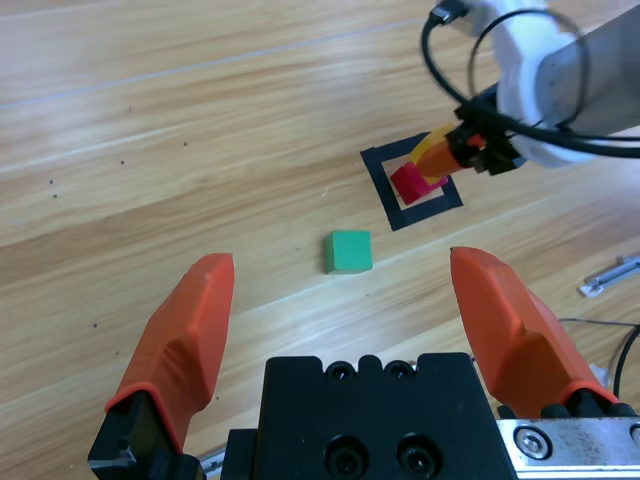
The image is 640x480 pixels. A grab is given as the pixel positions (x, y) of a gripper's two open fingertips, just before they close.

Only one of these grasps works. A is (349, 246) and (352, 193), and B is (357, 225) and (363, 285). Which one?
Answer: B

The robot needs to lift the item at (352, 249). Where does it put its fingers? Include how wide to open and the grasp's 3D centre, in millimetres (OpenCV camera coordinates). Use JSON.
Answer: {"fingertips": [[337, 221], [348, 290]], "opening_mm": 76, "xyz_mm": [26, 13, 428]}

